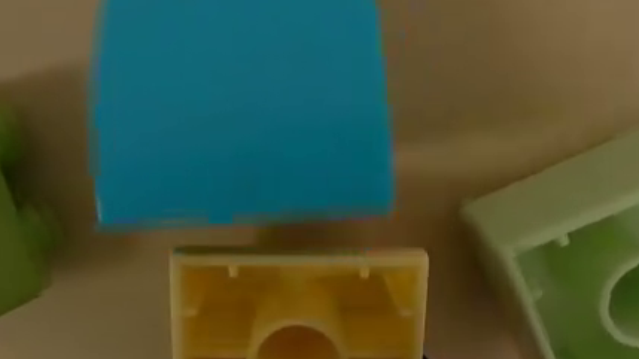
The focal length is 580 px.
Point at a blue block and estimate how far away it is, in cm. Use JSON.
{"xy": [242, 112], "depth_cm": 6.6}
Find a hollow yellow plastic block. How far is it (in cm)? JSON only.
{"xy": [298, 347], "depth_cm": 7.8}
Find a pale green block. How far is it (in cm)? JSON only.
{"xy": [618, 251], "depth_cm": 7.9}
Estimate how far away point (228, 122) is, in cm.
6.6
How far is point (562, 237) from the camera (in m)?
0.08
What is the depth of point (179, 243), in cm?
10.1
